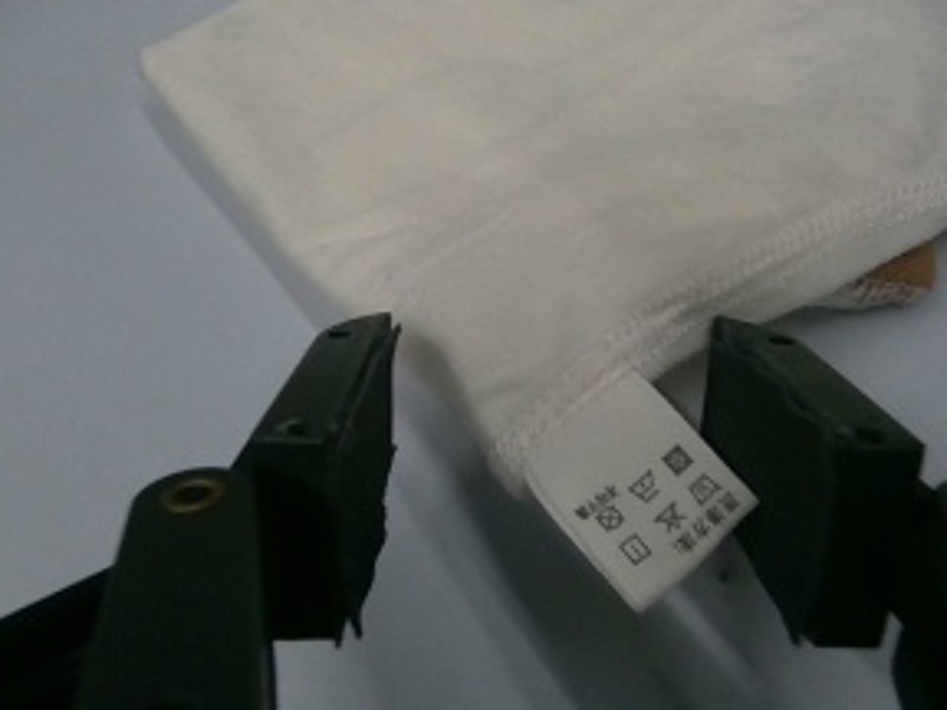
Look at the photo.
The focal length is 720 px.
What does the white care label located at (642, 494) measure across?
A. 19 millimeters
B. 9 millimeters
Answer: A. 19 millimeters
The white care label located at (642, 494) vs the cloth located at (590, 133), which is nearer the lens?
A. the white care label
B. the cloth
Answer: A. the white care label
